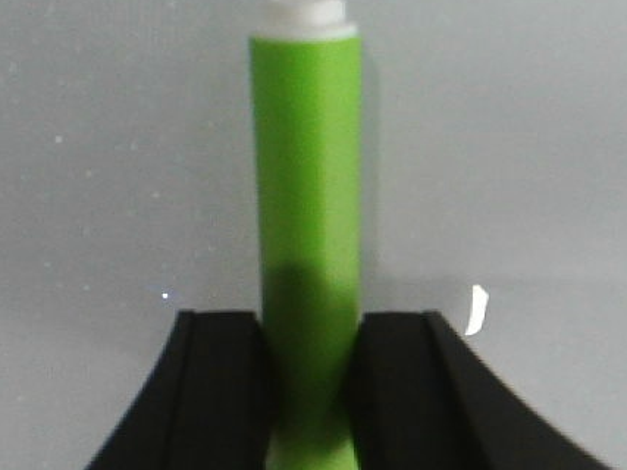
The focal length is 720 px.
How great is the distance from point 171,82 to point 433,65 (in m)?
0.045

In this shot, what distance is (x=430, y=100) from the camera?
0.123 metres

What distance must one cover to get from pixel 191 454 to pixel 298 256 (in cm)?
3.0

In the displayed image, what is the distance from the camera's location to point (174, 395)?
9.5cm

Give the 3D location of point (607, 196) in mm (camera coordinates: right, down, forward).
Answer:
(52, -7, 129)

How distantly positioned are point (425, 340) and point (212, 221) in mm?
45

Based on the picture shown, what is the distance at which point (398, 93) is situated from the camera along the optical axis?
0.122m

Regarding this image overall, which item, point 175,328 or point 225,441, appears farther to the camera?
point 175,328

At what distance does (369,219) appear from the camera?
13.1 cm

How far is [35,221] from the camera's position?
0.132 meters

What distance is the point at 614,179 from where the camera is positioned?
128mm

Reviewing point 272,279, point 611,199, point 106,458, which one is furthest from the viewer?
point 611,199

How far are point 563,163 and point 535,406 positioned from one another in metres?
0.064

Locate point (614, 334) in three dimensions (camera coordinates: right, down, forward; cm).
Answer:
(5.6, 1.8, 13.9)

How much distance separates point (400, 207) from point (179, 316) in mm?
44

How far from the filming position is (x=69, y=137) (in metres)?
0.126

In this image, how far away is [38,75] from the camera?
0.122 m

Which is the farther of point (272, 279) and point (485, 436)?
point (272, 279)

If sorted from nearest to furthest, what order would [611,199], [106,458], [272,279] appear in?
[106,458] < [272,279] < [611,199]

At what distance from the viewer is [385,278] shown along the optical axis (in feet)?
0.441

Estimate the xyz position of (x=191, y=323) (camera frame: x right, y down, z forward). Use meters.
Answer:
(-0.018, 0.013, 0.110)

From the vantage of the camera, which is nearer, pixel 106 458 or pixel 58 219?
pixel 106 458

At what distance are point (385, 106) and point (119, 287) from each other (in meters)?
0.060
